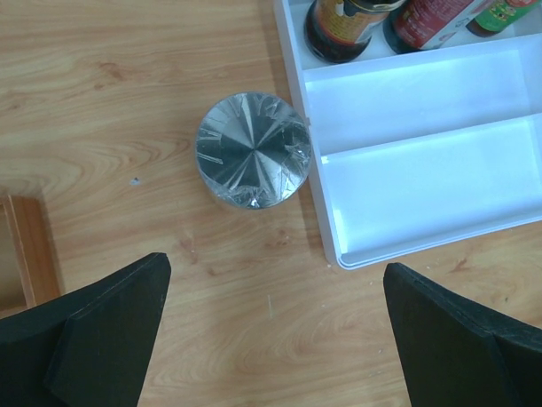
**How much jaw opening does the silver-lidded jar require?**
6.7cm

